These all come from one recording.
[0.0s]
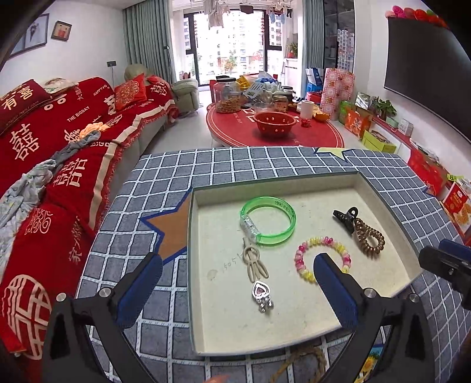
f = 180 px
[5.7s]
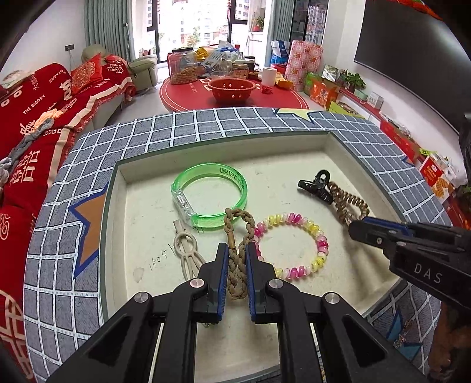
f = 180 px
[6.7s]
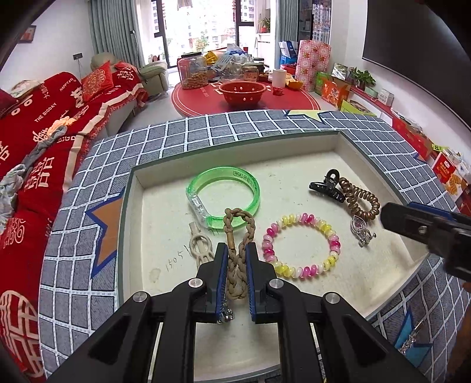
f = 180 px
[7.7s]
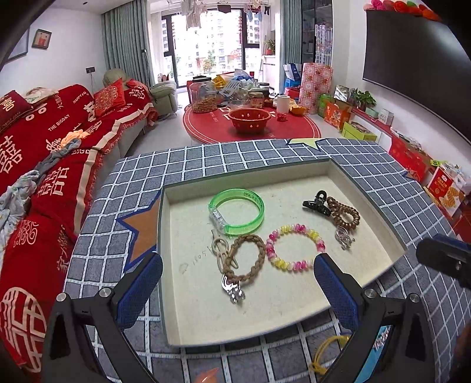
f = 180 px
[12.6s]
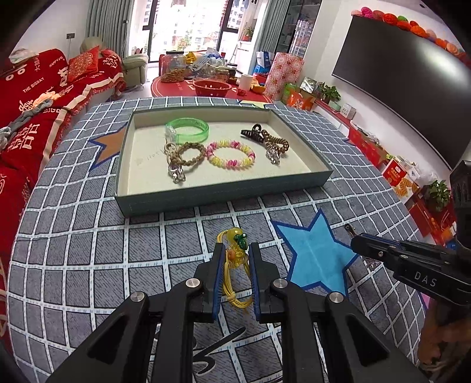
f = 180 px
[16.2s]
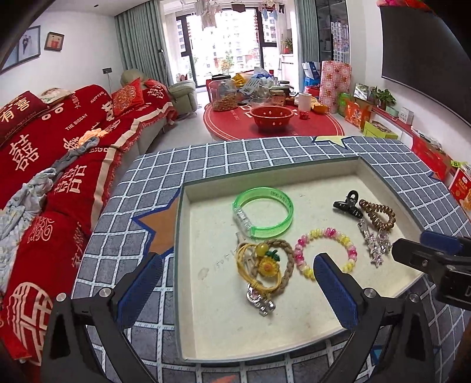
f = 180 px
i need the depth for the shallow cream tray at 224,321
140 millimeters

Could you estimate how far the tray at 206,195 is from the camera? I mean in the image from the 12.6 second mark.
188 millimeters

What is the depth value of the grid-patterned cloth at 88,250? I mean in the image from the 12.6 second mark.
134 millimeters

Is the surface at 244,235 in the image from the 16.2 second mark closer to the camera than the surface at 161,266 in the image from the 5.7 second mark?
no

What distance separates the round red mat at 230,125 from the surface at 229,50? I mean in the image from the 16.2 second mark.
4018 millimeters

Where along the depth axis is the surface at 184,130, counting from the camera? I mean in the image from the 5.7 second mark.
269 millimeters

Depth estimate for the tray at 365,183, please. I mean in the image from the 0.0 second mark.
261 millimeters

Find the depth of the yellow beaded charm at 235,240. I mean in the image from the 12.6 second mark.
129 millimeters

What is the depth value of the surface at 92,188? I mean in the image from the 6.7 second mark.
218 millimeters

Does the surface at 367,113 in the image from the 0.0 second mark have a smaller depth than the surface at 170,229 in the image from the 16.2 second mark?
no

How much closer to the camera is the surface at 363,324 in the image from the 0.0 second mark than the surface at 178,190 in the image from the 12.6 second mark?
120 millimeters

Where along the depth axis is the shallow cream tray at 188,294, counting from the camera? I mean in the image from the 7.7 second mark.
171 millimeters

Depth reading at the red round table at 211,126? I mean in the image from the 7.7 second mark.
797 millimeters

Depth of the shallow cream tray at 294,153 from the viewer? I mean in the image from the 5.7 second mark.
238 millimeters

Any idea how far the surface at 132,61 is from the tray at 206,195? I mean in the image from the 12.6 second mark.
2446 millimeters

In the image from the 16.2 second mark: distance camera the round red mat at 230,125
779 millimeters

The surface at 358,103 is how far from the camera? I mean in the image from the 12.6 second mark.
1604 millimeters

